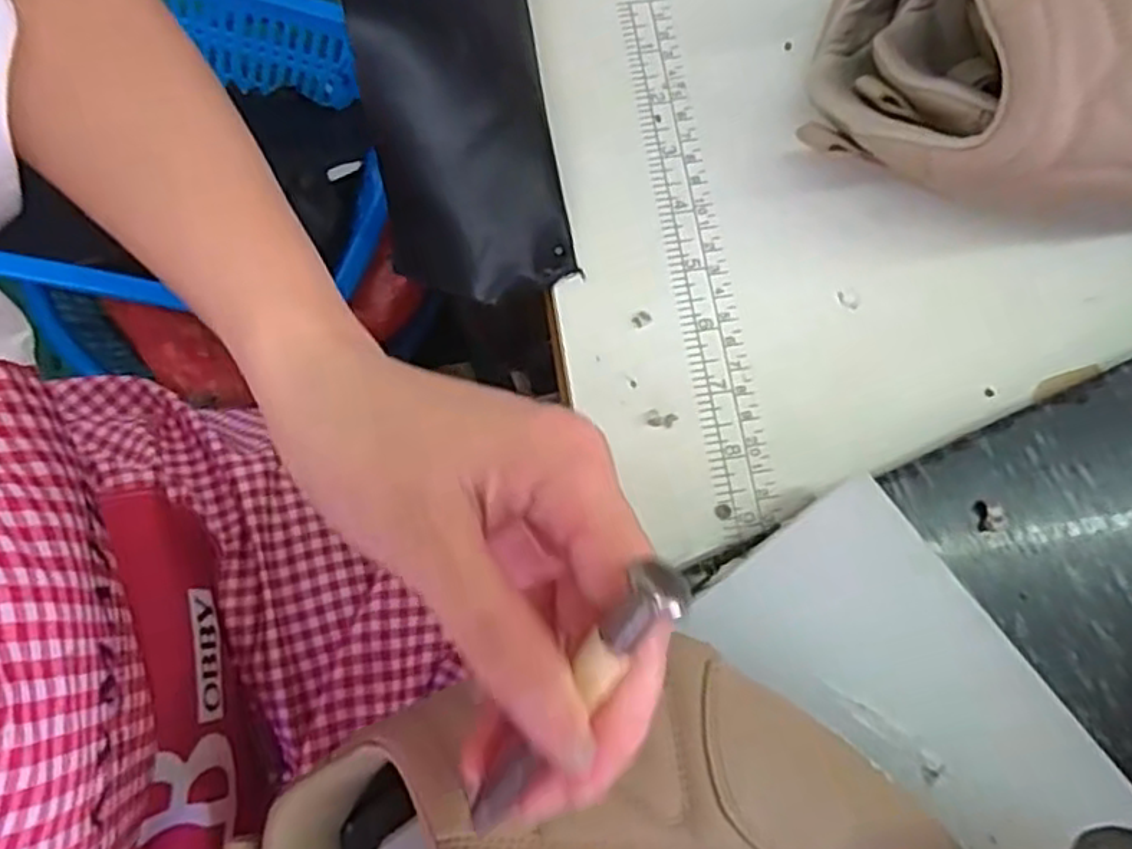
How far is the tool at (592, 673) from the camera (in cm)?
18.6
